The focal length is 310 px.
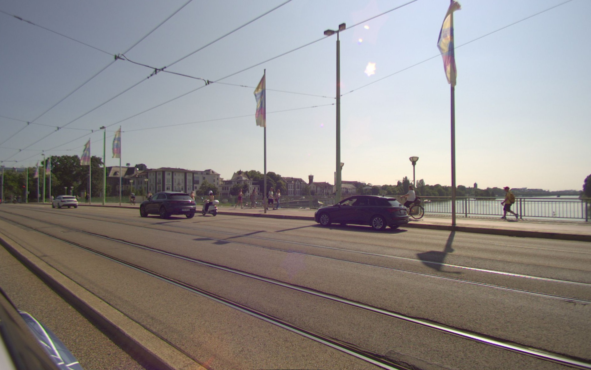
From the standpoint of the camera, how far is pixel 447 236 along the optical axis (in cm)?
1049

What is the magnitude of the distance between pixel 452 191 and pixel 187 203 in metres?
13.4

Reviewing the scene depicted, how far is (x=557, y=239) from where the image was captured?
10450 mm

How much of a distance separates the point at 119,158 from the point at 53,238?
32951 millimetres

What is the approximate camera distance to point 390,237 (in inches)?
411

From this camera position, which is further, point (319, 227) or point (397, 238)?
point (319, 227)

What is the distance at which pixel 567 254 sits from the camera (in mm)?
7267

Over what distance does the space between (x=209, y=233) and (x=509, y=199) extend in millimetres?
14521

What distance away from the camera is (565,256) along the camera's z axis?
23.3 ft

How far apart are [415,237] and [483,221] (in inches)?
246

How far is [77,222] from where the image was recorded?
15247 millimetres

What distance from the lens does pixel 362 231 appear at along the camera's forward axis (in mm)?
12272

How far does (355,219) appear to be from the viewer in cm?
1289

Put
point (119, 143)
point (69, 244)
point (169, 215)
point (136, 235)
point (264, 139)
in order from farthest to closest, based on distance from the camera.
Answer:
point (119, 143) > point (264, 139) > point (169, 215) > point (136, 235) > point (69, 244)

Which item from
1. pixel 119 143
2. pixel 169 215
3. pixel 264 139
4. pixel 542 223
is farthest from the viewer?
pixel 119 143

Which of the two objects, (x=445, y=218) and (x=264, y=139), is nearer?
(x=445, y=218)

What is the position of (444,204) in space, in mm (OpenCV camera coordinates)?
(9004, 1187, 17976)

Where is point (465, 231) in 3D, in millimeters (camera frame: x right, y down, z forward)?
(7186, 1887, 12606)

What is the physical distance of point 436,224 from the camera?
13616 mm

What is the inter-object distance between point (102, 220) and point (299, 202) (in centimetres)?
1400

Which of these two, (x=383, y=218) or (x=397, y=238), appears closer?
(x=397, y=238)

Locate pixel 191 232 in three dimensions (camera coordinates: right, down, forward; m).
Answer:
(-3.48, 1.67, 10.77)

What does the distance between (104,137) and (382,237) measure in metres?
44.7
